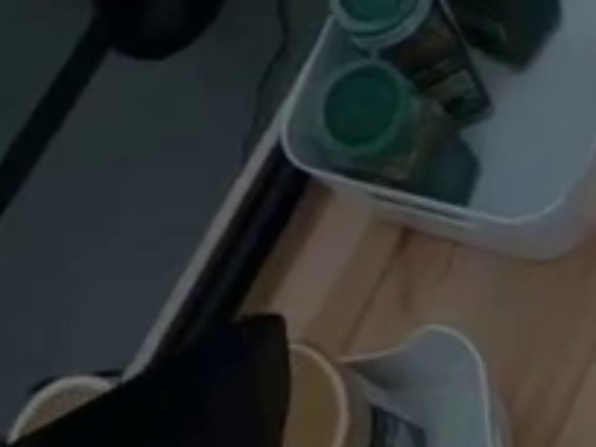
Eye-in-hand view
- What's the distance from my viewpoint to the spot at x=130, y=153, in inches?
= 65.5
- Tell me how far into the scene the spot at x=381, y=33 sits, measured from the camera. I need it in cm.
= 40.2
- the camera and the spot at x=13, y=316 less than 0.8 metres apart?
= no
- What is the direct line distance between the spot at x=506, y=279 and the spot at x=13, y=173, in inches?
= 56.1
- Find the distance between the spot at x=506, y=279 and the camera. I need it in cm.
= 45.4
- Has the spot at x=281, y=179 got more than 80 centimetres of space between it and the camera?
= no
